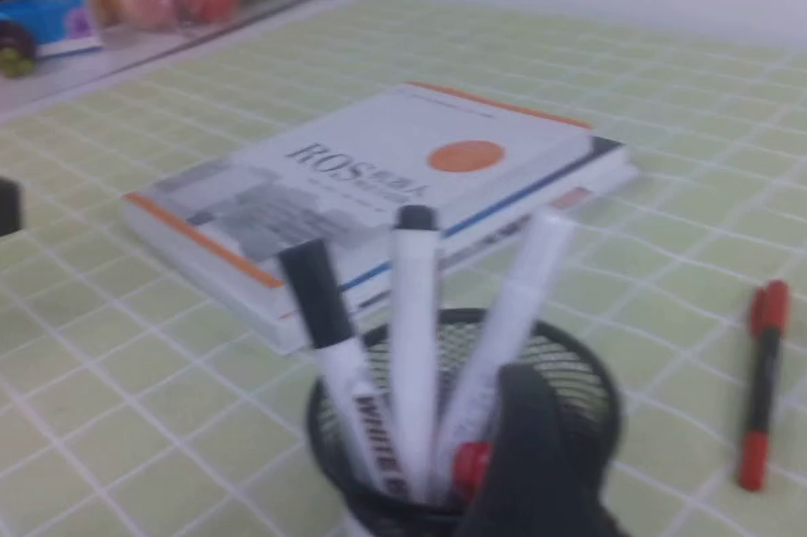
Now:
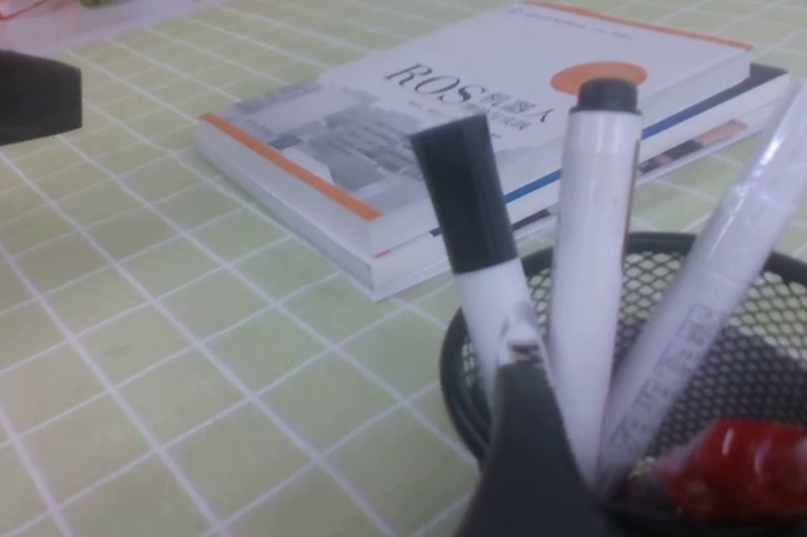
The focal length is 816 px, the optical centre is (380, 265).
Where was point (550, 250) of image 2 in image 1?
[385, 326]
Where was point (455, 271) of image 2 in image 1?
[314, 346]
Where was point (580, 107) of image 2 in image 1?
[399, 226]
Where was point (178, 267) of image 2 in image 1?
[110, 333]
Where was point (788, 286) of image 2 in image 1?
[553, 344]
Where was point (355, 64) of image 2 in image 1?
[262, 143]
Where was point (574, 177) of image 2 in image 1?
[398, 274]
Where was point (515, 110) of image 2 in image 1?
[397, 186]
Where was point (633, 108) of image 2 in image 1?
[431, 227]
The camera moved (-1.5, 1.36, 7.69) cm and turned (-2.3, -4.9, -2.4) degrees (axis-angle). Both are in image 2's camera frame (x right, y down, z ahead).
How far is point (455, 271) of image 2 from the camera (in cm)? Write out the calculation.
In image 1: (314, 346)
Lens distortion: small
Without the rotation = (314, 346) rotated by (2.3, 4.9, 2.4) degrees = (381, 311)
Parallax in x = 381 - 455 = -74 px
Pixels from centre = 381 - 380 = 1 px
Depth = (focal length · move right - pixels from centre · move ahead) / parallax = (816 · (-1.5) - 1 · 7.69) / (-74) = (-1224 - 7.69) / (-74) = -1231.69 / (-74) = 16.6 cm
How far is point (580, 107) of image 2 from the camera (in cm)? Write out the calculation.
In image 1: (399, 226)
Lens distortion: small
Without the rotation = (399, 226) rotated by (2.3, 4.9, 2.4) degrees = (472, 195)
Parallax in x = 472 - 580 = -108 px
Pixels from centre = 472 - 380 = 92 px
Depth = (focal length · move right - pixels from centre · move ahead) / parallax = (816 · (-1.5) - 92 · 7.69) / (-108) = (-1224 - 707.48) / (-108) = -1931.48 / (-108) = 17.9 cm
